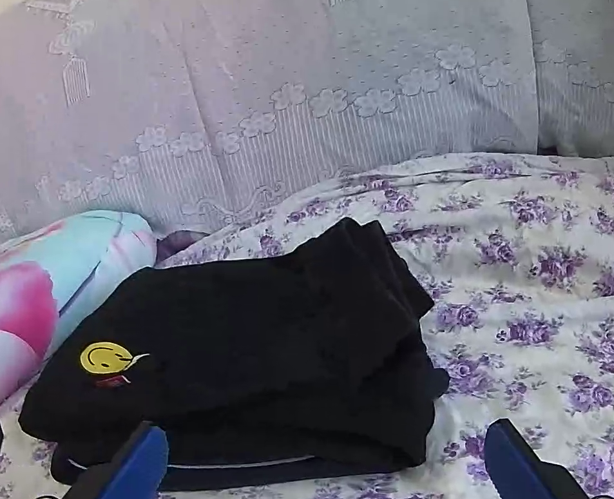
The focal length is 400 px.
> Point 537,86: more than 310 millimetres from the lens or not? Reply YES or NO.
YES
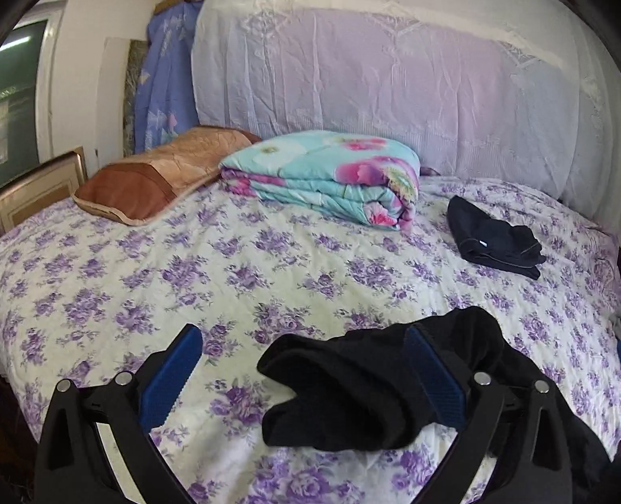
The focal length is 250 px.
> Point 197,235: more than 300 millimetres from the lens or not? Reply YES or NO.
YES
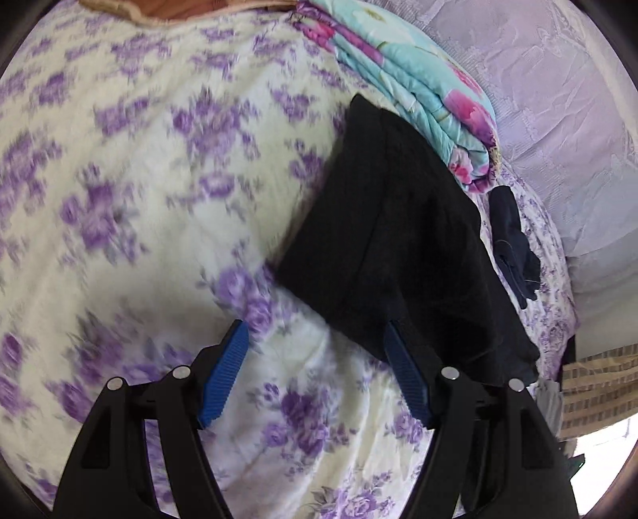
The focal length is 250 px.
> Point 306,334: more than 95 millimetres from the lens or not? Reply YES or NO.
YES
